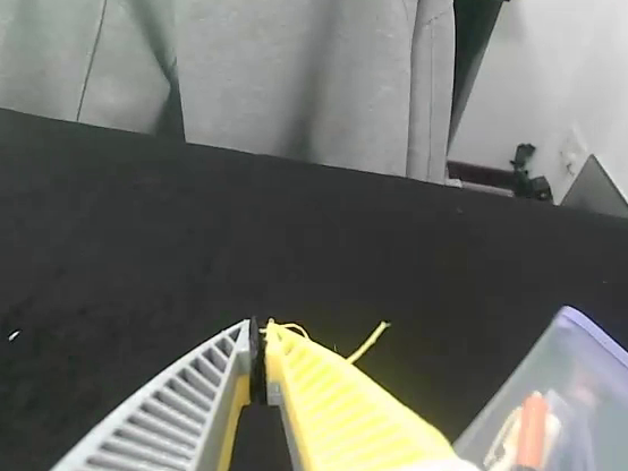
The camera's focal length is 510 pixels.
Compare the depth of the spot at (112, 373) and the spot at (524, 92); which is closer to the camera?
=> spot at (112, 373)
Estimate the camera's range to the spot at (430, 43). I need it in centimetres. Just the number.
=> 58.3
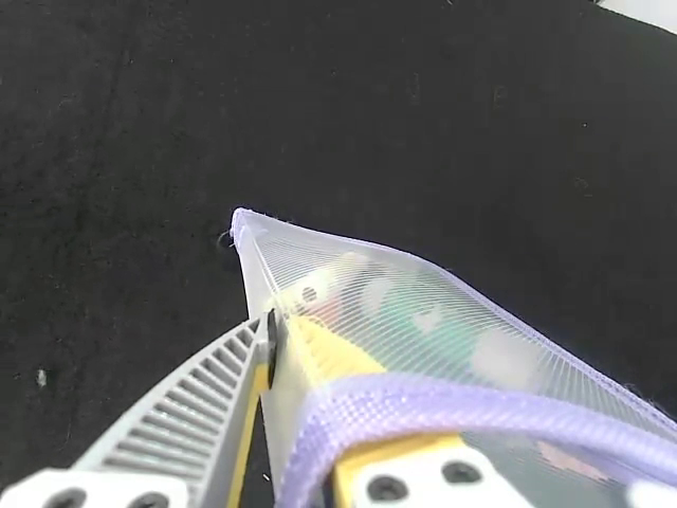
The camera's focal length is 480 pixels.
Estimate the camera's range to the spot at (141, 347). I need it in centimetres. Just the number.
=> 26.3
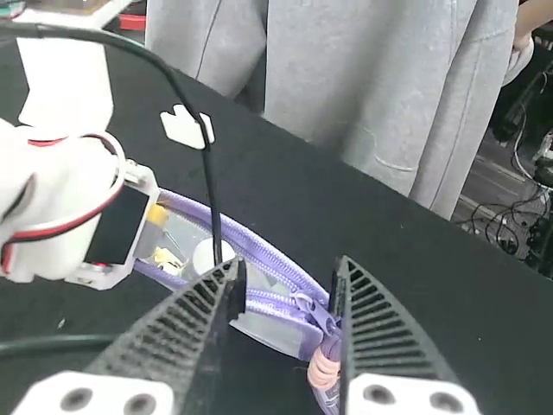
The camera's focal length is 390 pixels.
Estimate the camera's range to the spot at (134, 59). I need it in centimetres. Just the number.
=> 55.2
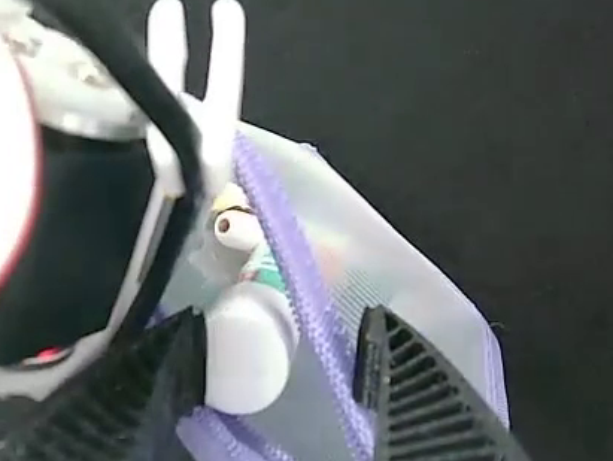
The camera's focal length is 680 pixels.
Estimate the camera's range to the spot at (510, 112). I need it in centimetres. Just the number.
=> 35.2
